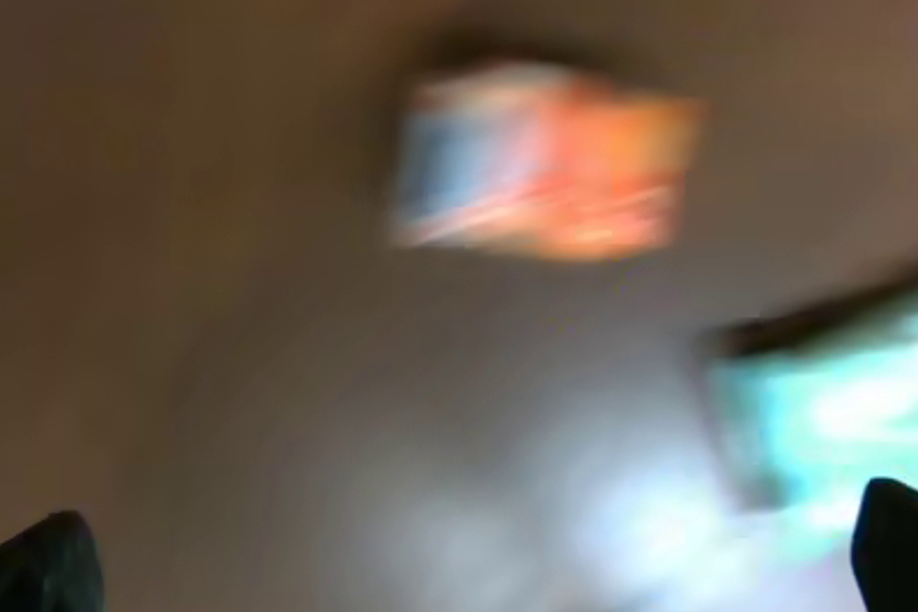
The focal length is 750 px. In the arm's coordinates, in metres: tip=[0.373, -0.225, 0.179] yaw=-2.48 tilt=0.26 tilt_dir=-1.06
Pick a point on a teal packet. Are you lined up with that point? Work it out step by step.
Teal packet: pixel (916, 385)
Spot straight below the gripper: (440, 294)
Offset right in the picture ≈ 0.183 m
Offset up in the picture ≈ -0.034 m
Picture right, in the arm's axes = (cos(yaw), sin(yaw)) = (cos(-2.48), sin(-2.48)) = (-0.789, -0.614)
Picture up, in the arm's axes = (-sin(yaw), cos(yaw)) = (0.614, -0.789)
Move = offset right × picture right + offset up × picture up = 0.183 × (-0.789, -0.614) + (-0.034) × (0.614, -0.789) = (-0.165, -0.086) m
Goal = tip + move = (0.373, -0.225) + (-0.165, -0.086) = (0.208, -0.311) m
Length of the move = √((-0.165)² + (-0.086)²) = 0.186 m
Lined up (within 0.02 m)? 0.186 ≥ 0.02, so no
